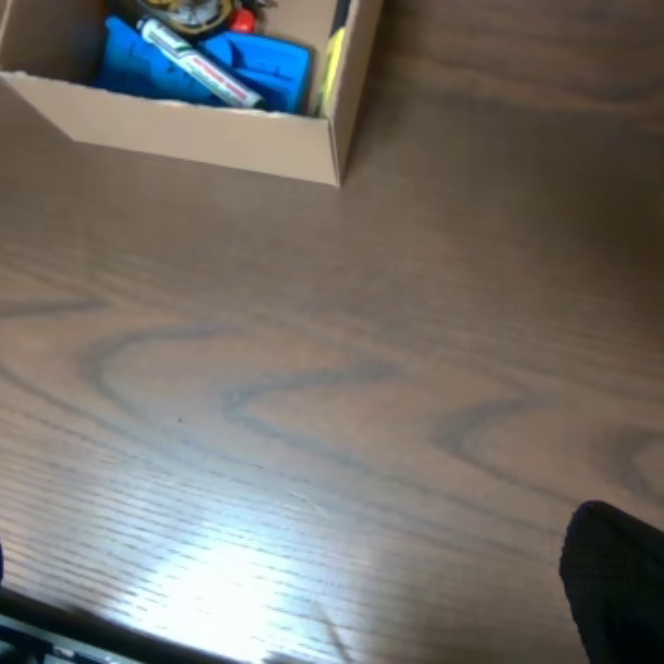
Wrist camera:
[request] What is the two-direction offset between the gripper axis and the white marker? Answer in a sentence.
[reply] Centering the claw on the white marker means moving it 3.2 cm to the left and 5.3 cm up.
[request] Given the gripper's current pointing direction, how far ahead of the fingertips is the white marker? Answer in a sentence.
[reply] Projected onto the approach axis, the distance from the fingertips to the white marker comes to 31.7 cm.
